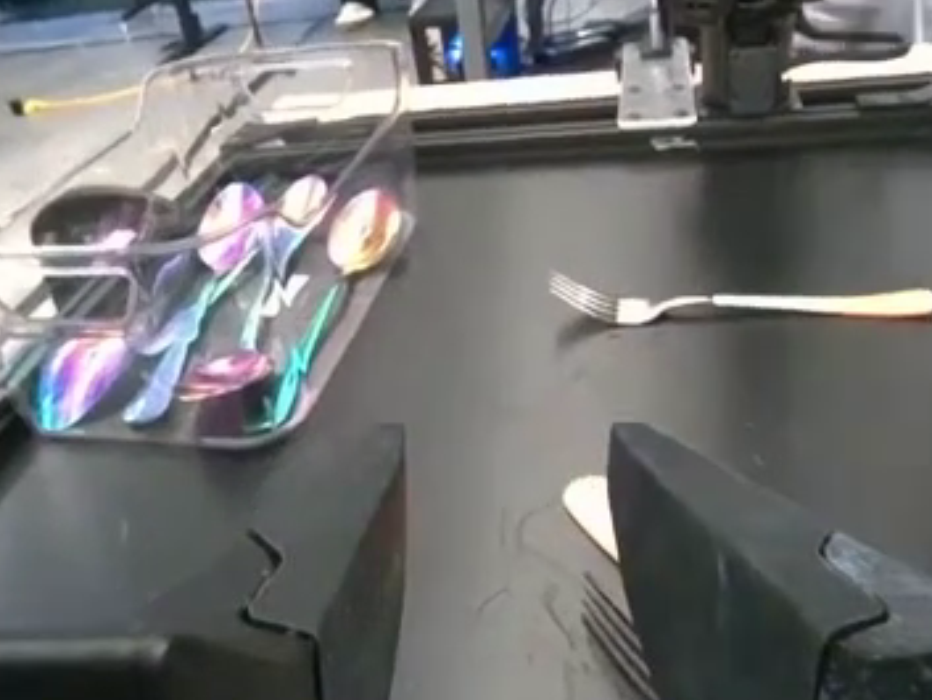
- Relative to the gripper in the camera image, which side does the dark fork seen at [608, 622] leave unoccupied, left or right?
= left
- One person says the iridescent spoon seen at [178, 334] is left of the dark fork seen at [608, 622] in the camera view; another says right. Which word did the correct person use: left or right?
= left
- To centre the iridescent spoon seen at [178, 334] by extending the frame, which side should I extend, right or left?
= left
